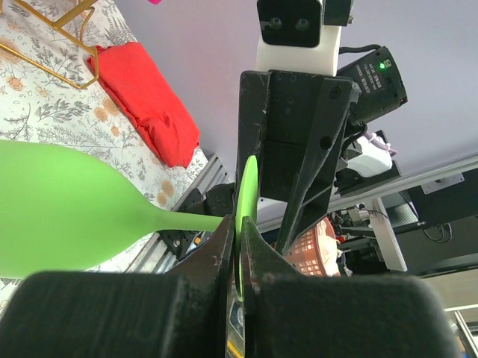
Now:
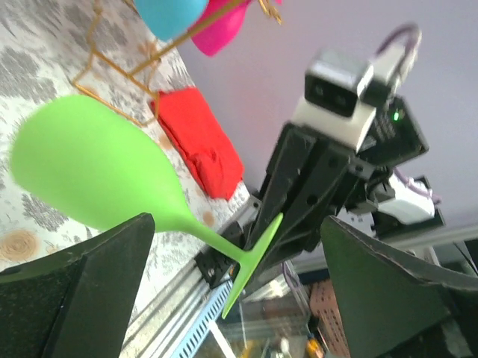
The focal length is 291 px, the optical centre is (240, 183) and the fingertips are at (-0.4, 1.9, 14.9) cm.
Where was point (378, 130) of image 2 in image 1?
[363, 80]
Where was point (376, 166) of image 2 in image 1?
[354, 121]
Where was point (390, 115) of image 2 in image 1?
[376, 65]
